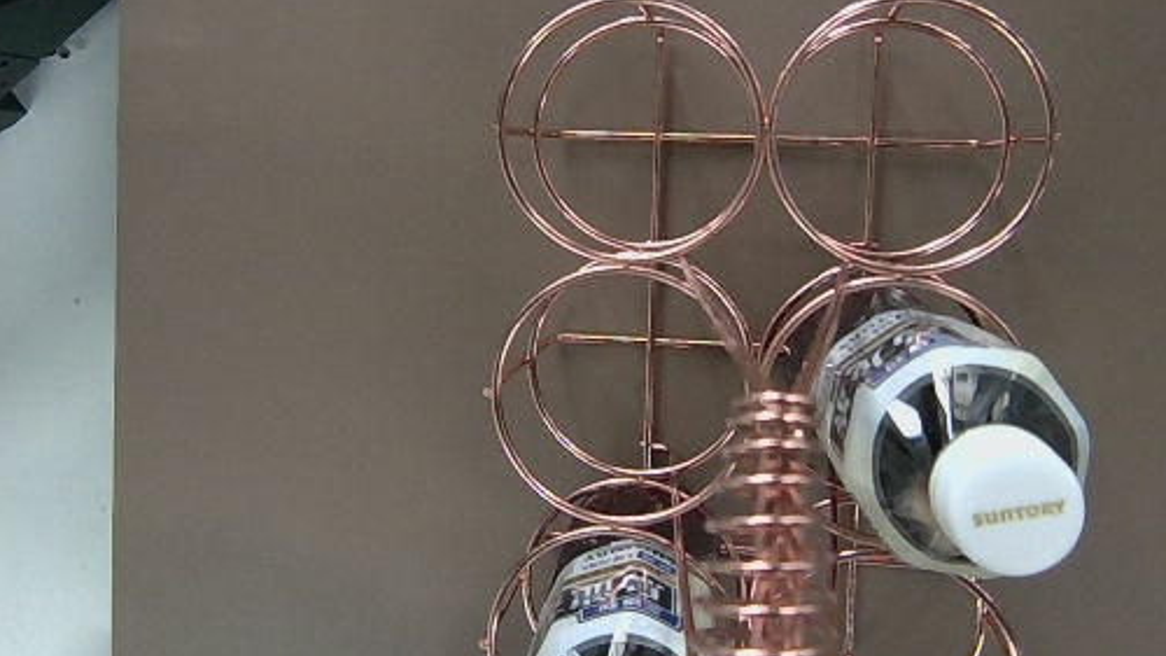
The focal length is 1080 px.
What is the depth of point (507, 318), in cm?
48.0
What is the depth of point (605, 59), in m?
0.465
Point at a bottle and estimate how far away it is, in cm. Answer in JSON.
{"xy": [1008, 442], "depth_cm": 26.5}
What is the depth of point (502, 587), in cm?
48.6
